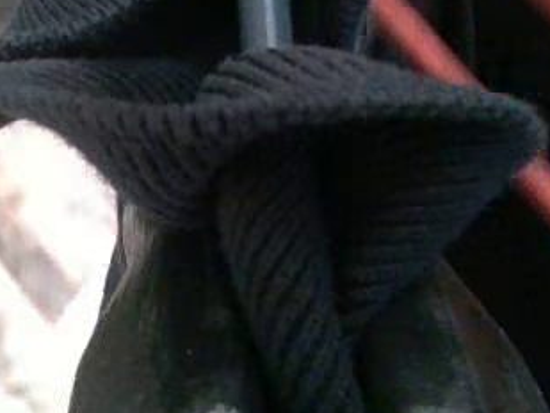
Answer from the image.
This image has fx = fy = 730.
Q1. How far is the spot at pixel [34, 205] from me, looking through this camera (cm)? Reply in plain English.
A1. In this image, the depth of the spot at pixel [34, 205] is roughly 100.6cm.

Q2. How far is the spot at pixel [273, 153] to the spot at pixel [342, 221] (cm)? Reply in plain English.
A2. The vector from the spot at pixel [273, 153] to the spot at pixel [342, 221] has a length of 1.0cm.

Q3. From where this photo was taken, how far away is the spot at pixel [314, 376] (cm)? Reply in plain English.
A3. The z-distance from the camera to the spot at pixel [314, 376] is 5.9cm.

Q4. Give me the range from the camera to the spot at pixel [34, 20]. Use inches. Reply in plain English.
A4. From the lens, the spot at pixel [34, 20] is about 3.1in away.

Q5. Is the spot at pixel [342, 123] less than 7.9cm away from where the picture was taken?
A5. Yes

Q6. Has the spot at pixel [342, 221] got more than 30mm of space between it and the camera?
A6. Yes

